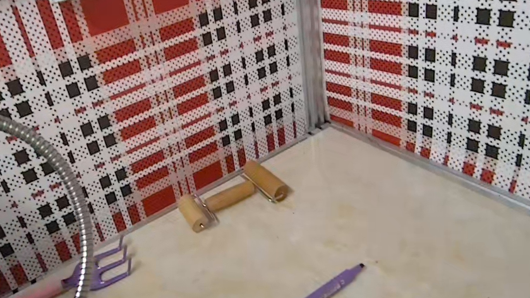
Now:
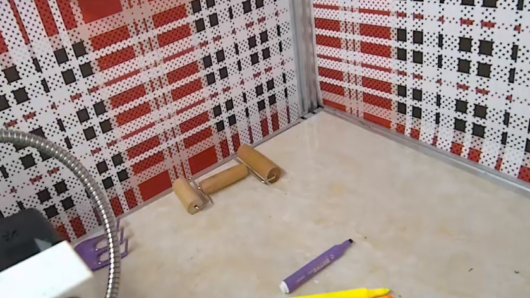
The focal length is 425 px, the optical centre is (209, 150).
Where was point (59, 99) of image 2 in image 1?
[63, 113]
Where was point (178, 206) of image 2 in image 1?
[182, 223]
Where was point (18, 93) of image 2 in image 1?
[21, 106]
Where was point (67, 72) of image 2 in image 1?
[72, 85]
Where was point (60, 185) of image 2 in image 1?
[62, 200]
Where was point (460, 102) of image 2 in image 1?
[473, 122]
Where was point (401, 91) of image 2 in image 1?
[411, 109]
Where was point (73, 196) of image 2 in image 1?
[75, 212]
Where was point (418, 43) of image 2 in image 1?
[430, 61]
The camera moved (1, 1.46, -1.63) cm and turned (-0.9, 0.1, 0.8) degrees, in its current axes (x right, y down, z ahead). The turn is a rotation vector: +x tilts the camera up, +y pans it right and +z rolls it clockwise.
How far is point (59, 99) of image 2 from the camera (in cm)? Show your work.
Same point in image 1: (63, 113)
Lens distortion: small
With the camera's turn undone = (63, 113) rotated by (0.9, -0.1, -0.8) degrees = (61, 108)
Parallax in y = 108 - 99 = 9 px, too small to triangulate
Depth by eye: about 70.1 cm
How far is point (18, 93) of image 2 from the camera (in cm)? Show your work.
Same point in image 1: (21, 106)
Lens distortion: small
With the camera's turn undone = (21, 106) rotated by (0.9, -0.1, -0.8) degrees = (19, 102)
Parallax in y = 102 - 93 = 9 px, too small to triangulate
Depth by eye: about 66.6 cm
